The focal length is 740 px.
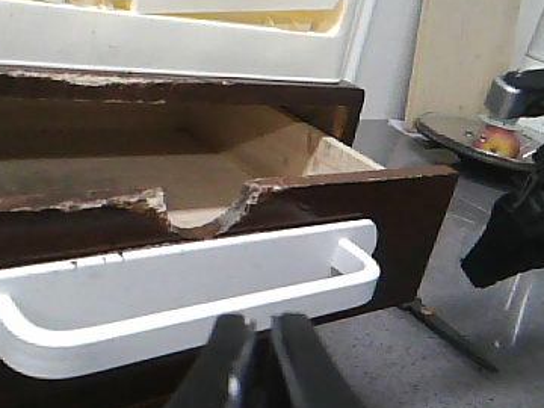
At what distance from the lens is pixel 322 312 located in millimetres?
308

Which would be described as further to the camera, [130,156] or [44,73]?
[130,156]

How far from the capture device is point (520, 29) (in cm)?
144.6

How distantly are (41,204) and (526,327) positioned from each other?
21.52 inches

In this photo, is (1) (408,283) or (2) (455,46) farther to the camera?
(2) (455,46)

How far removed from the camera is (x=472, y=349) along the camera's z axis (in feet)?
2.026

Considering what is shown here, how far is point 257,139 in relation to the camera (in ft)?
1.659

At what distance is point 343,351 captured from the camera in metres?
0.576

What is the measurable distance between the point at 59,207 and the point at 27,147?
22.8 cm

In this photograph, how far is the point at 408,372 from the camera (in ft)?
1.874

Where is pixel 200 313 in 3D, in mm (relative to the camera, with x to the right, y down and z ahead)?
(-25, 38, 262)

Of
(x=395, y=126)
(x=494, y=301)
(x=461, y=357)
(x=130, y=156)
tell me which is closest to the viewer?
(x=130, y=156)

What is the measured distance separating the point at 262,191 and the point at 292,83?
0.405 ft

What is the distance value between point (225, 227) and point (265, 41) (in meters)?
0.131

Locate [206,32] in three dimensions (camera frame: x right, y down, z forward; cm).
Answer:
(-3.3, -8.5, 36.6)

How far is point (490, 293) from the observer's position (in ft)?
2.404

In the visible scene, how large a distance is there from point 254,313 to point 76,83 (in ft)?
0.433

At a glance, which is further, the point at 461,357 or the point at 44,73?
the point at 461,357

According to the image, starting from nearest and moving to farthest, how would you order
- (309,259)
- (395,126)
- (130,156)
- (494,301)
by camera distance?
(309,259), (130,156), (494,301), (395,126)

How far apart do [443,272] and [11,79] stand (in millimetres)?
539

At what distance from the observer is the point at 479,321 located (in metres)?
0.674

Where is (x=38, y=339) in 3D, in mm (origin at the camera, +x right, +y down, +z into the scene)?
(-71, 41, 232)

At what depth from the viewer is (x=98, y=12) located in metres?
0.327
